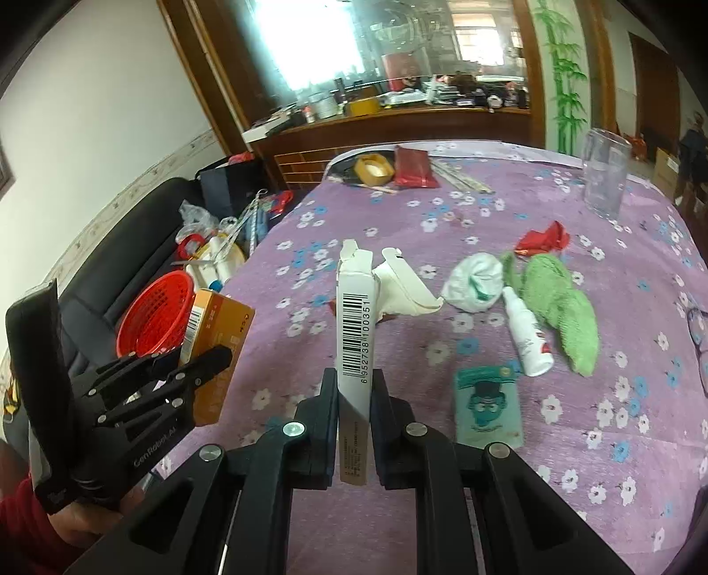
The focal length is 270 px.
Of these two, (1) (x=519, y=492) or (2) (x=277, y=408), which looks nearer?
(1) (x=519, y=492)

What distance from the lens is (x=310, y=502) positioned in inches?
7.37

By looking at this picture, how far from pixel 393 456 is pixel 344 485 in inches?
6.55

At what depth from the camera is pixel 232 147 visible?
1242mm

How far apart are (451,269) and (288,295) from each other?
217 millimetres

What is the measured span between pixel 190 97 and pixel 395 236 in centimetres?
174.3

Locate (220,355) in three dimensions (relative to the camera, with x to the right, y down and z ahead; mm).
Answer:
(-91, 36, 174)

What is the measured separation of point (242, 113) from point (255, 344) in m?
1.239

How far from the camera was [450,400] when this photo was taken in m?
0.218

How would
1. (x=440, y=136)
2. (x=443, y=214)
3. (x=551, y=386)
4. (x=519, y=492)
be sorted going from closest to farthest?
(x=519, y=492), (x=551, y=386), (x=443, y=214), (x=440, y=136)

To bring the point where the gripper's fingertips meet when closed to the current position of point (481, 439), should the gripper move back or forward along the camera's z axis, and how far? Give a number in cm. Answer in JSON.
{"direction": "forward", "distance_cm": 4.1}

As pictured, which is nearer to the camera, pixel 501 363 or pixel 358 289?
pixel 358 289

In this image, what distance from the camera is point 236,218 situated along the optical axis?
1.095 metres

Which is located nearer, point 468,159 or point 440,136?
point 468,159

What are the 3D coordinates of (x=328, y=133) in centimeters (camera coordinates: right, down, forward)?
(-7.6, -64.3, 86.8)

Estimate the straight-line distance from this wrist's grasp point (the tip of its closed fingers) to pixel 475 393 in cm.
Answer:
12.6

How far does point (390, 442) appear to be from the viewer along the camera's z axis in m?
0.071

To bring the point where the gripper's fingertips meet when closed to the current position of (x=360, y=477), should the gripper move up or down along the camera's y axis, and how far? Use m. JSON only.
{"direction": "down", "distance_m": 0.042}

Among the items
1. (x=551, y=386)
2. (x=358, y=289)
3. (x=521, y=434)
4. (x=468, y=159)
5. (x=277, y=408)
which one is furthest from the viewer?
(x=468, y=159)

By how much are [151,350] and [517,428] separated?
0.459m

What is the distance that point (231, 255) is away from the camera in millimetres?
920

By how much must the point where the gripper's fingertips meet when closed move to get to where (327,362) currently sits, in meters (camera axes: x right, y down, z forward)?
(-0.024, 0.024, 0.151)

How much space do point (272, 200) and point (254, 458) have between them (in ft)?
4.046

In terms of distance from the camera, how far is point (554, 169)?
0.421 metres

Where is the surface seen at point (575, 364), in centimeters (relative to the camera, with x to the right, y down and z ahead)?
(20.1, 5.2, 17.6)

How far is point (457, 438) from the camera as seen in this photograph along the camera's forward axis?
0.182 m

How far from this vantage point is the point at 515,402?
18.0cm
